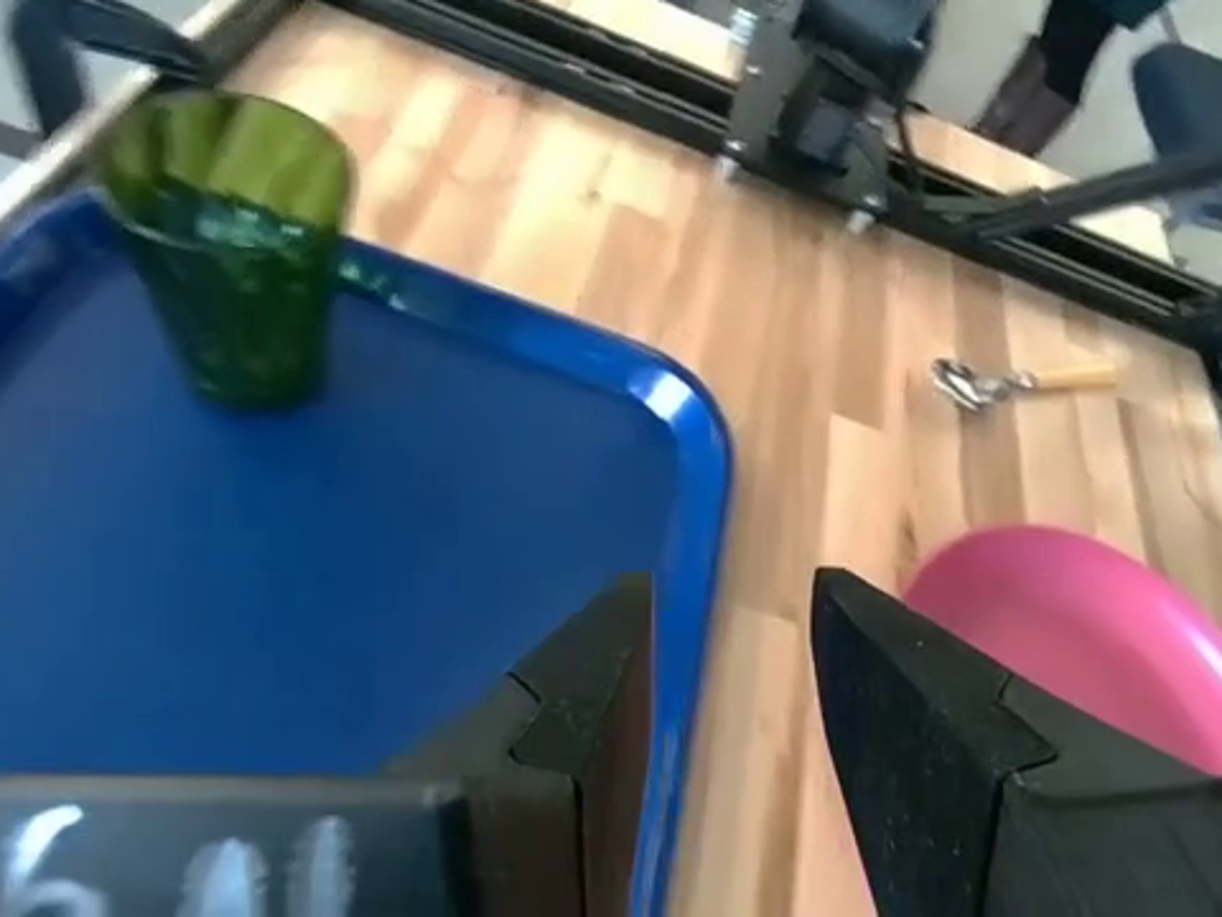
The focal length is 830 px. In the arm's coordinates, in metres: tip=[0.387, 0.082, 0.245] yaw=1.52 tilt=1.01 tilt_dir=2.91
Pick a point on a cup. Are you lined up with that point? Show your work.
Cup: pixel (222, 174)
Spot straight below the gripper: (507, 906)
Error right in the picture ~ -0.159 m
Error up in the picture ~ 0.246 m
Picture right, in the arm's axes = (cos(yaw), sin(yaw)) = (cos(1.52), sin(1.52)) = (0.051, 0.999)
Picture up, in the arm's axes = (-sin(yaw), cos(yaw)) = (-0.999, 0.051)
Move = error right * picture right + error up * picture up = -0.159 * (0.051, 0.999) + 0.246 * (-0.999, 0.051) = (-0.254, -0.146) m
Goal = tip + move = (0.387, 0.082) + (-0.254, -0.146) = (0.133, -0.064) m
Distance to move = sqrt((-0.254)**2 + (-0.146)**2) = 0.293 m
Lined up (within 0.02 m)? 0.293 >= 0.02, so no
